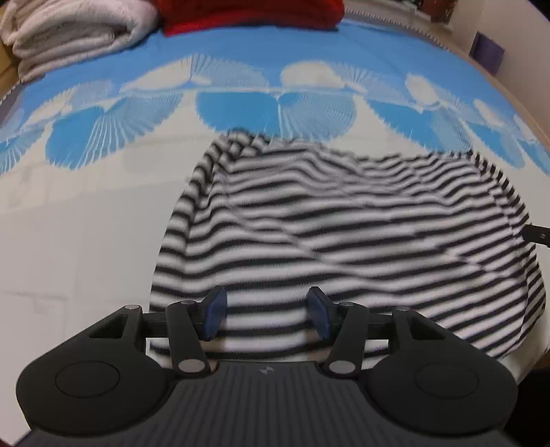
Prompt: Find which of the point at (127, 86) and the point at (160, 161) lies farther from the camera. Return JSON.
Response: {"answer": "point at (127, 86)"}

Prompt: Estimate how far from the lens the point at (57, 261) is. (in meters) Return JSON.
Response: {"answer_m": 0.212}

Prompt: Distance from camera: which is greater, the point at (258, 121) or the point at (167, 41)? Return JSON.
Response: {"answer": "point at (167, 41)"}

